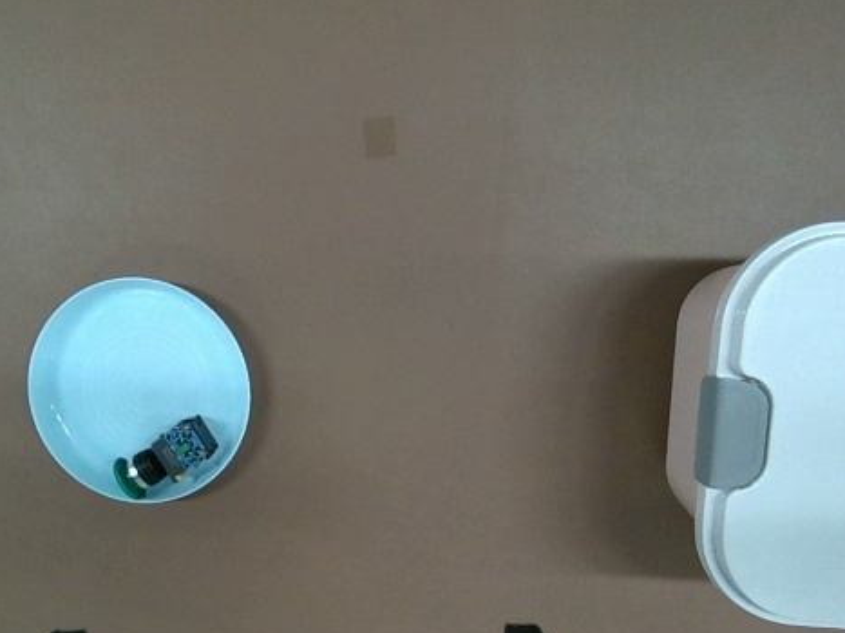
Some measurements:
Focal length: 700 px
0.25m wide hole, the plate pass or not
Answer yes or no.
Yes
Length of the straight line joining the plate at (x=116, y=377) and the component at (x=167, y=453)? Use meters. Tell me briefly.
Looks like 0.083m.
